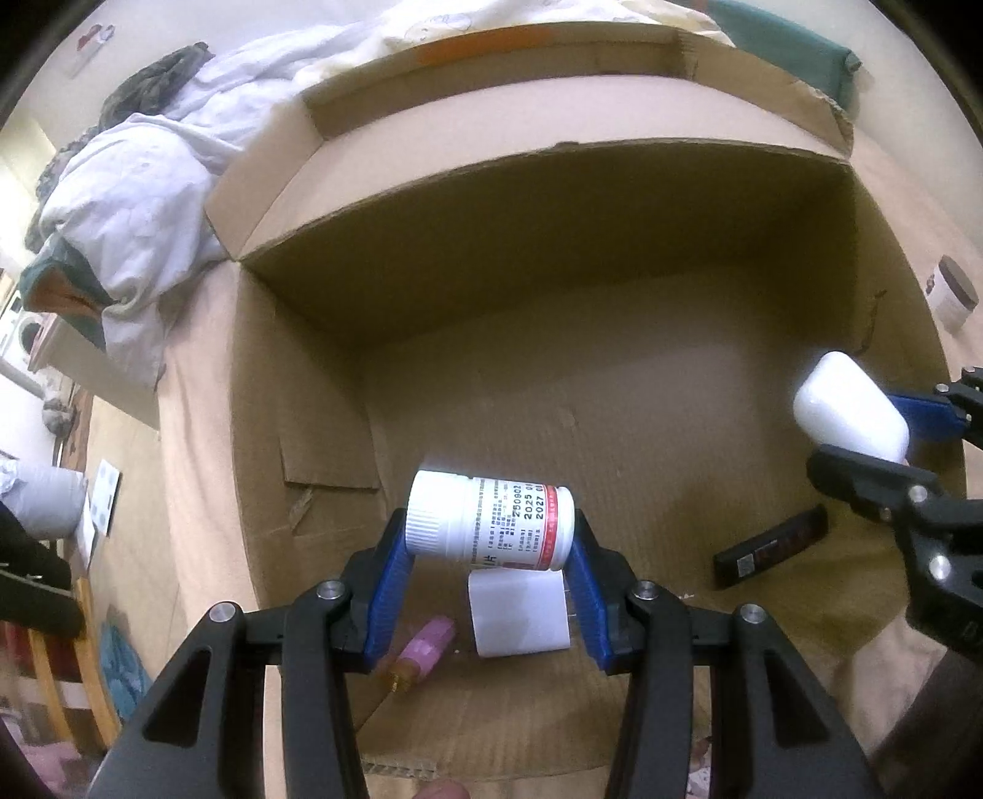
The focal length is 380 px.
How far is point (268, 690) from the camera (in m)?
0.162
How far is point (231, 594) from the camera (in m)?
0.191
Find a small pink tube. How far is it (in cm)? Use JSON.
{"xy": [428, 645], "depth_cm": 13.9}
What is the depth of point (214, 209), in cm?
10.0
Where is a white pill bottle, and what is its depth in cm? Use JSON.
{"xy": [489, 522], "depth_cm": 9.9}
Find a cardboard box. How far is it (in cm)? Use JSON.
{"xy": [578, 256], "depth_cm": 16.1}
